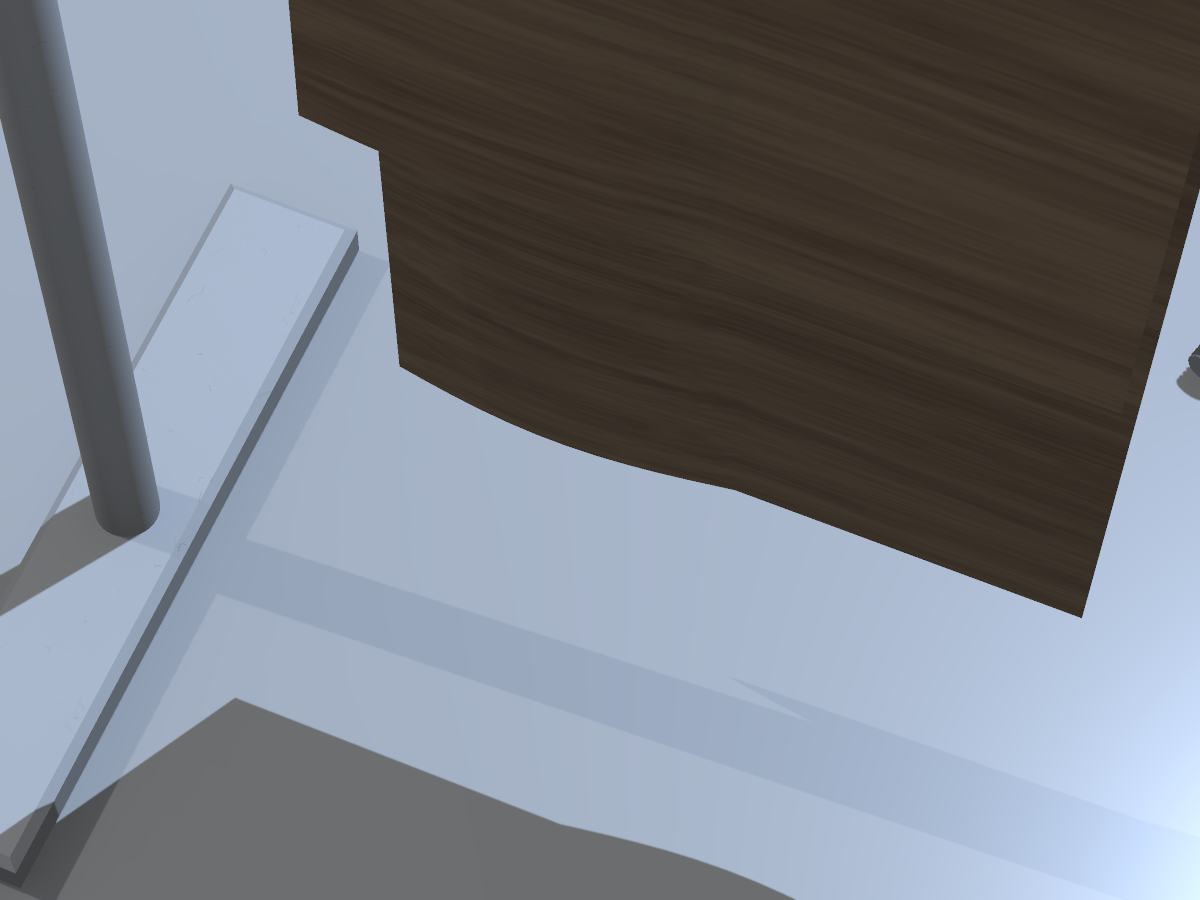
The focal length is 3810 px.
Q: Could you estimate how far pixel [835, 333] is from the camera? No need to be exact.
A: Depth: 631mm.
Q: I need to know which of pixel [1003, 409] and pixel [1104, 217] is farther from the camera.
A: Pixel [1003, 409], I'd say.
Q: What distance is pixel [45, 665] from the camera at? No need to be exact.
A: It's about 764mm away.
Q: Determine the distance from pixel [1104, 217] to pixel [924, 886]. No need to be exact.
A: 261mm or so.
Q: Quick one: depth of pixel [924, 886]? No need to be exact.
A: 757mm or so.
